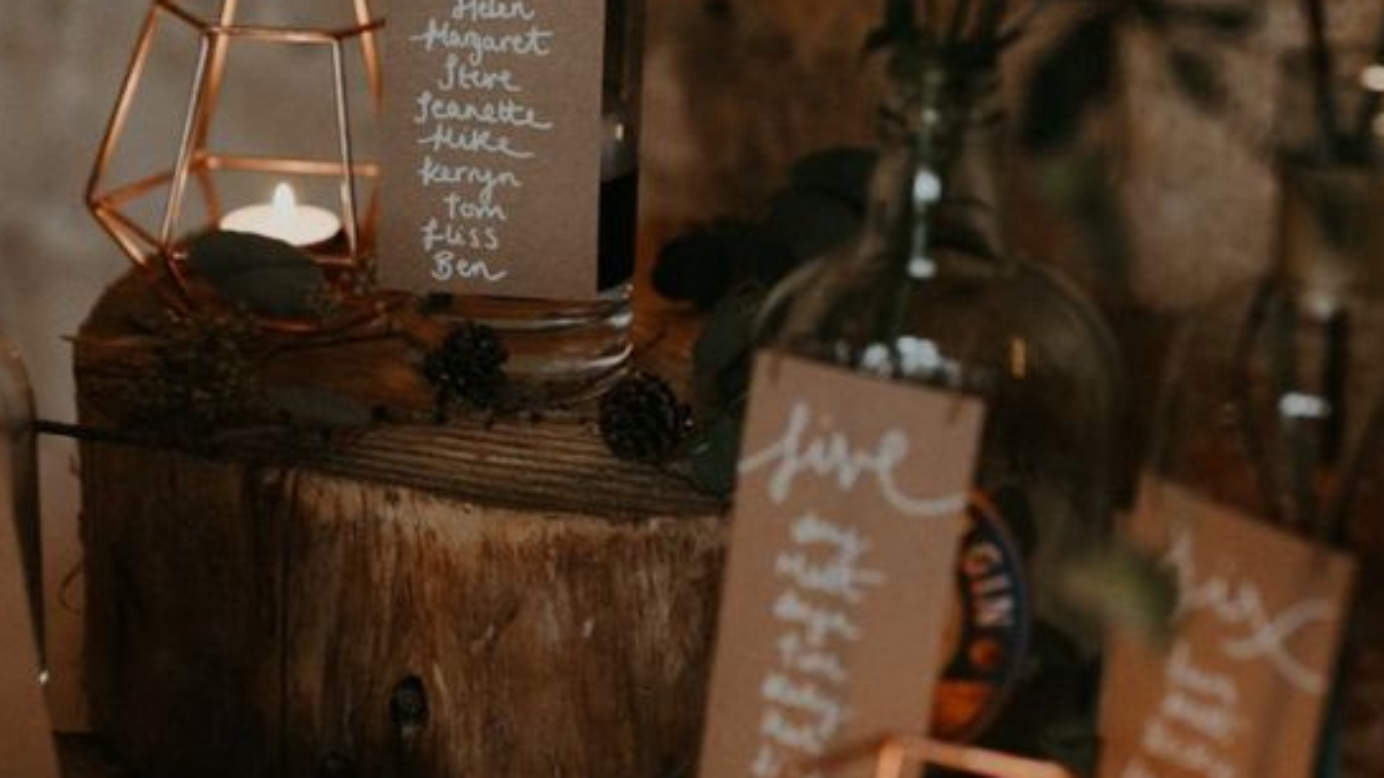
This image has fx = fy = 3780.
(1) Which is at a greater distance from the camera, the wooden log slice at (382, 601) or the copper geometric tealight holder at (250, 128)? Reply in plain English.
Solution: Looks like the copper geometric tealight holder.
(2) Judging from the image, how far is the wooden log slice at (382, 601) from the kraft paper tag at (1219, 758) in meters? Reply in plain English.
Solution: Estimated: 0.284 m.
